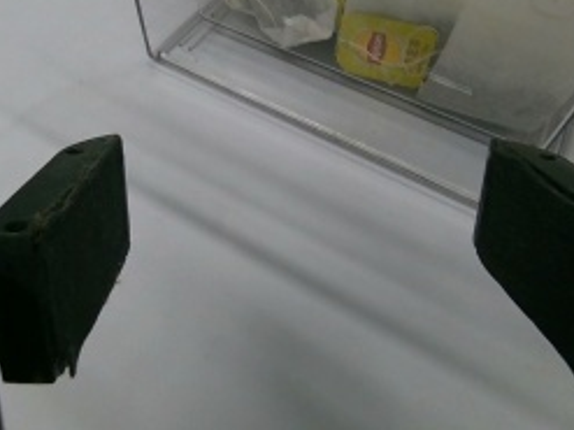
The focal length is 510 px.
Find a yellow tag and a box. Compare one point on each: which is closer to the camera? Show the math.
Yellow tag: pixel (384, 47), depth ≈ 16.9 cm
Box: pixel (570, 52), depth ≈ 13.9 cm
Comparison: 13.9 < 16.9
Answer: box
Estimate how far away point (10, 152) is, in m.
0.181
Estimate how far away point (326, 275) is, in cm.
15.2
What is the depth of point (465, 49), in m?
0.154
